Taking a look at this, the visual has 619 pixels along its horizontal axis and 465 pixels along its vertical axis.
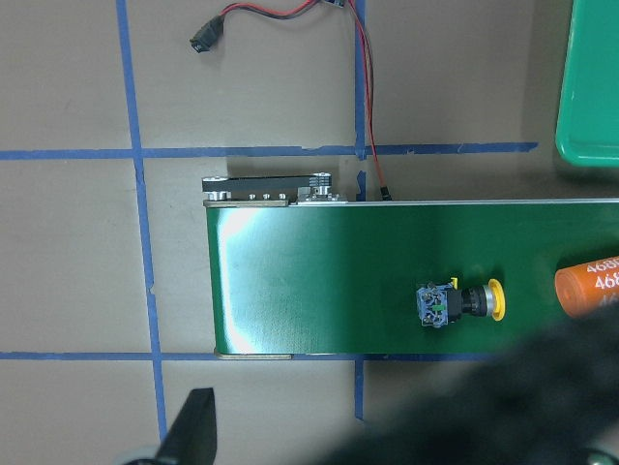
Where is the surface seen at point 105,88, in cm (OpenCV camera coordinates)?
(-21.7, -15.3, 47.1)

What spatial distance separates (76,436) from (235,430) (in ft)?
0.665

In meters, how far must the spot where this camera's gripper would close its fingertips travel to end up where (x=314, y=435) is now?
0.436

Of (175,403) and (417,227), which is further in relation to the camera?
(175,403)

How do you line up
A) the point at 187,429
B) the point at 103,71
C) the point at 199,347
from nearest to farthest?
the point at 187,429
the point at 103,71
the point at 199,347

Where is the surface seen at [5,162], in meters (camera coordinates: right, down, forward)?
(-0.337, -0.079, 0.491)

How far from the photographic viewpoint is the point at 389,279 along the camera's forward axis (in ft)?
1.413

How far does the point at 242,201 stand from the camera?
42.0 cm

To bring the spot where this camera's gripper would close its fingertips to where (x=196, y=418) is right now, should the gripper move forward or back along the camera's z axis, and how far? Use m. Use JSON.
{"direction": "back", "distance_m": 0.036}

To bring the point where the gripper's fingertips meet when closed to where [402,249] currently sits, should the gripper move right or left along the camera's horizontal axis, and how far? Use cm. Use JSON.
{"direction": "right", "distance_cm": 7.3}

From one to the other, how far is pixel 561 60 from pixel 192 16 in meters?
0.375

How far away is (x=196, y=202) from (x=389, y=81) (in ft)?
0.794

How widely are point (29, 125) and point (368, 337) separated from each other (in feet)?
1.389

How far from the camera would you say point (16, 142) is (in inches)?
19.12

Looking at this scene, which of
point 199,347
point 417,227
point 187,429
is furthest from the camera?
point 199,347

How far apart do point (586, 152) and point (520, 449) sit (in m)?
0.423

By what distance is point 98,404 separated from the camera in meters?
0.553

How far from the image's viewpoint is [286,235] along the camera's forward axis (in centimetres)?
42.5

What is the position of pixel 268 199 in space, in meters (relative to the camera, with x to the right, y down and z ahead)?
(-0.041, -0.033, 0.425)

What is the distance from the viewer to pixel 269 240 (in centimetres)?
42.7

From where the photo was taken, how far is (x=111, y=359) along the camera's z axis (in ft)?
1.770

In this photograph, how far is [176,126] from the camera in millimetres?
477

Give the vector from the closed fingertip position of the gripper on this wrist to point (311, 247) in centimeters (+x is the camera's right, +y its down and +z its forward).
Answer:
(-1.3, -4.5, 26.6)

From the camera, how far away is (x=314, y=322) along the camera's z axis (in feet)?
1.450

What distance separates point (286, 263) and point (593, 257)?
0.289 meters

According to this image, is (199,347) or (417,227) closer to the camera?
(417,227)

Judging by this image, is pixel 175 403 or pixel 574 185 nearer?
pixel 574 185
